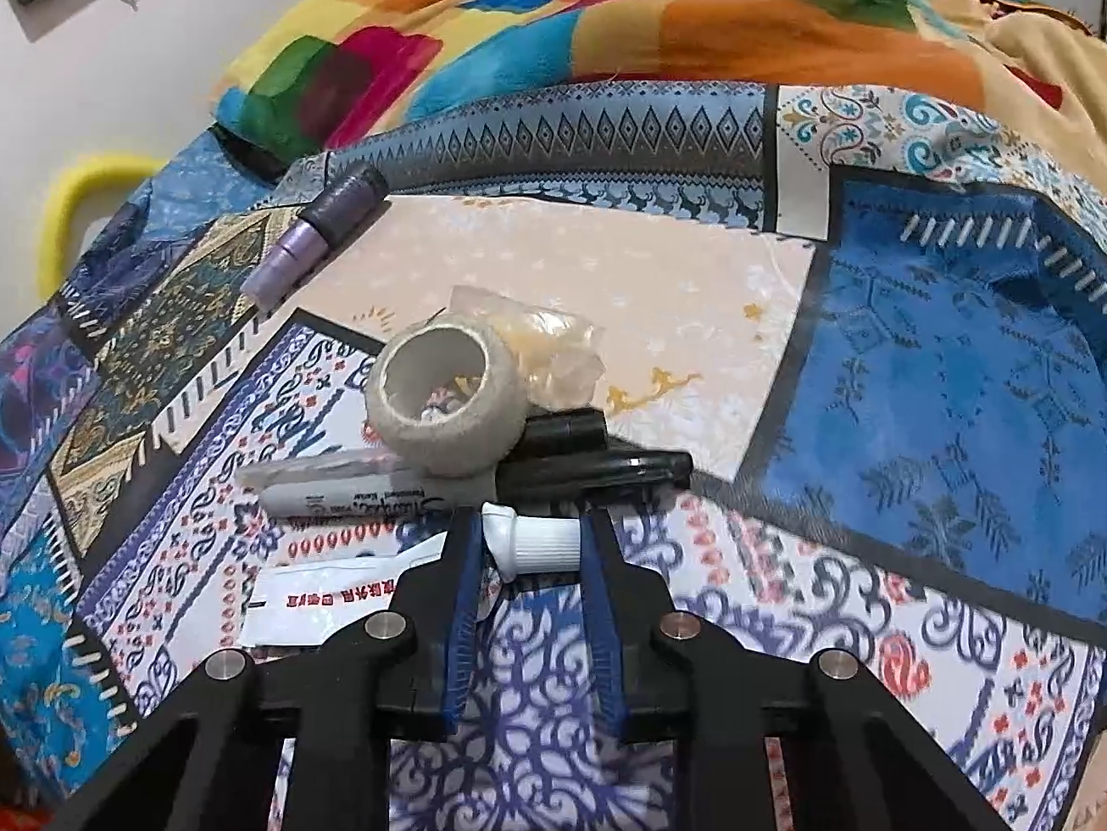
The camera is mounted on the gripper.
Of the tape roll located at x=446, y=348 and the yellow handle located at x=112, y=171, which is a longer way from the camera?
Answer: the yellow handle
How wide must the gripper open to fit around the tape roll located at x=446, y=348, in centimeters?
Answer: 3.6 centimeters
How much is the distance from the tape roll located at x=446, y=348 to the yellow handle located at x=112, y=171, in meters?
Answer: 1.166 meters
